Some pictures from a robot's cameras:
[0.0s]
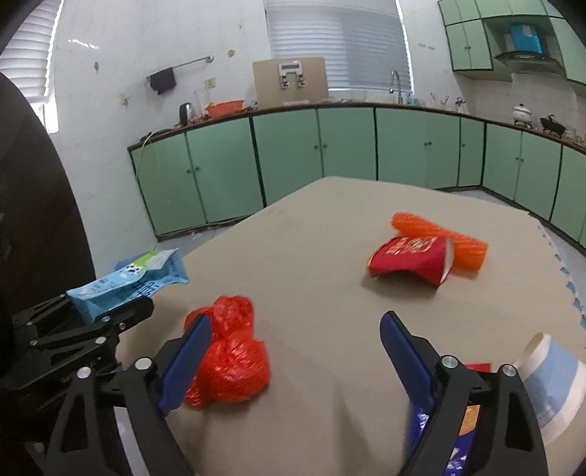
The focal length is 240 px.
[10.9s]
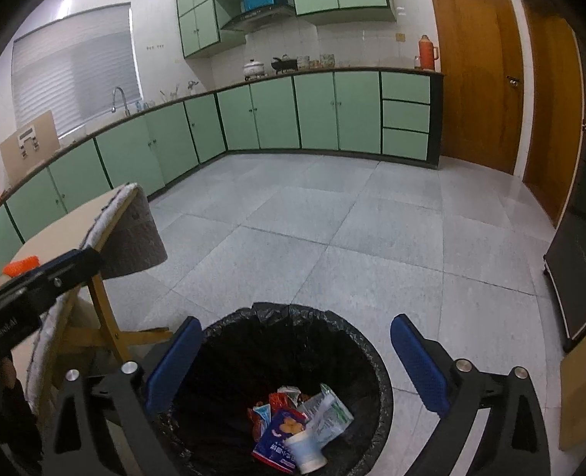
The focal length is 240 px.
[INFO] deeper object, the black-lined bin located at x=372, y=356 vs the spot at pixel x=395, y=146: the spot at pixel x=395, y=146
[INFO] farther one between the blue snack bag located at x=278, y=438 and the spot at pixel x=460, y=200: the spot at pixel x=460, y=200
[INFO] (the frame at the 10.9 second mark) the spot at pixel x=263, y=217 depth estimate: 123.1 cm
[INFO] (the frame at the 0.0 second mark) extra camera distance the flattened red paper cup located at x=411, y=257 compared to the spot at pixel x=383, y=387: 7.1 cm
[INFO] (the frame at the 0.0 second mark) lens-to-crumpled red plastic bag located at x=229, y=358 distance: 13.7 cm
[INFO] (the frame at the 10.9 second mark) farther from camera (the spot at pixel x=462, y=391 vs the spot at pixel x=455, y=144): the spot at pixel x=455, y=144
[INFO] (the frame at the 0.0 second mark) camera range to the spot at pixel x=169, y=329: 21.2 cm
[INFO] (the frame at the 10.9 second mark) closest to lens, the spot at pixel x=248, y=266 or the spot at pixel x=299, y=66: the spot at pixel x=248, y=266
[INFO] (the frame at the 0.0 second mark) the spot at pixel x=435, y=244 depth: 19.8 cm
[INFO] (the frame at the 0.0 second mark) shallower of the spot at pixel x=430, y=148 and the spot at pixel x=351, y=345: the spot at pixel x=351, y=345
